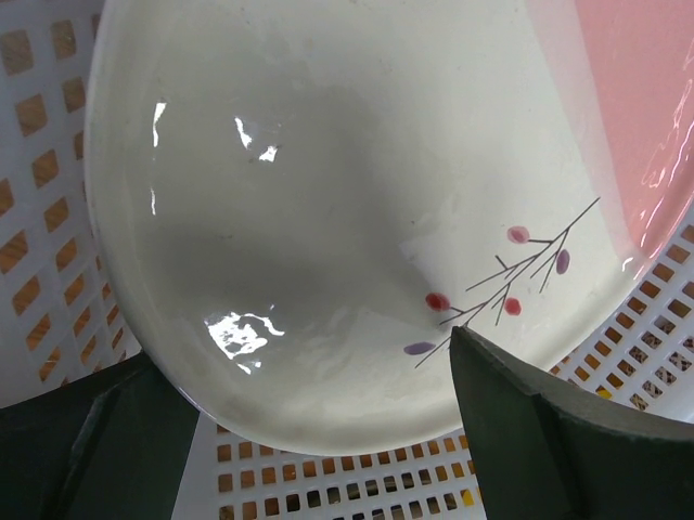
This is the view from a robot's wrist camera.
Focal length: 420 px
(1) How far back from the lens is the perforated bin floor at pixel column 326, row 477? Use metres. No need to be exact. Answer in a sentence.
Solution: The perforated bin floor at pixel column 326, row 477 has a depth from the camera of 0.21 metres.
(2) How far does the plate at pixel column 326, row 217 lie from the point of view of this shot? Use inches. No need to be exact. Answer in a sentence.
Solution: The estimated depth of the plate at pixel column 326, row 217 from the camera is 5 inches.
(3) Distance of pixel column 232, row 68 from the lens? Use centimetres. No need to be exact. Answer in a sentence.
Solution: The camera is separated from pixel column 232, row 68 by 9 centimetres.
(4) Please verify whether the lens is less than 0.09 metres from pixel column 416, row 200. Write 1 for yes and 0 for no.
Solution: 0
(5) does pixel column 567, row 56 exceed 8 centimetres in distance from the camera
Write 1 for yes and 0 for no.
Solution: 1
